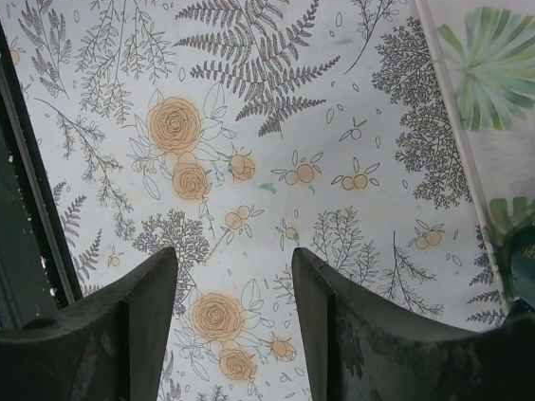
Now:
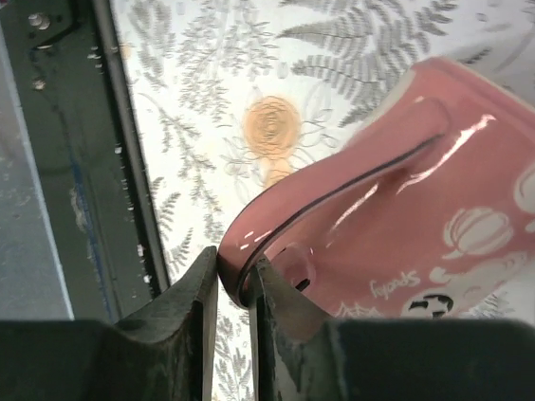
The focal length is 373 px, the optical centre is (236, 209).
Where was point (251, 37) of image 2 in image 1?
[150, 45]
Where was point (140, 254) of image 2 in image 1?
[43, 266]
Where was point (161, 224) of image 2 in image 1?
[66, 230]
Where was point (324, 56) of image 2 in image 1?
[217, 61]
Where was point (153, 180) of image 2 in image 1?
[54, 186]
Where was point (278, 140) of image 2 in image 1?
[182, 136]
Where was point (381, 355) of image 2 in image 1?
on the gripper
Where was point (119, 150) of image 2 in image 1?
[11, 158]
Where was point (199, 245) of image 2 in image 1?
[110, 245]
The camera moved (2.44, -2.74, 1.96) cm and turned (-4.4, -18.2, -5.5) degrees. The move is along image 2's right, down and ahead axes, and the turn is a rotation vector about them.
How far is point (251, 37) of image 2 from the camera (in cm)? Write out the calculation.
In image 1: (150, 45)
Lens distortion: small
With the camera's turn undone = (150, 45) rotated by (4.4, 18.2, 5.5) degrees = (287, 10)
Disparity in x = 287 - 251 = 36 px
Pixels from centre = 287 - 236 = 51 px
Depth = (focal length × move right - pixels from centre × move ahead) / disparity = (373 × 2.44 - 51 × 1.96) / 36 = (910.12 - 99.96) / 36 = 810.16 / 36 = 22.5 cm
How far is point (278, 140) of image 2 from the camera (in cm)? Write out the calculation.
In image 1: (182, 136)
Lens distortion: small
With the camera's turn undone = (182, 136) rotated by (4.4, 18.2, 5.5) degrees = (310, 106)
Disparity in y = 106 - 140 = -34 px
Pixels from centre = 106 - 209 = -103 px
Depth = (focal length × move down - pixels from centre × move ahead) / disparity = (373 × (-2.74) - (-103) × 1.96) / (-34) = (-1022.02 - (-201.88)) / (-34) = -820.14 / (-34) = 24.1 cm
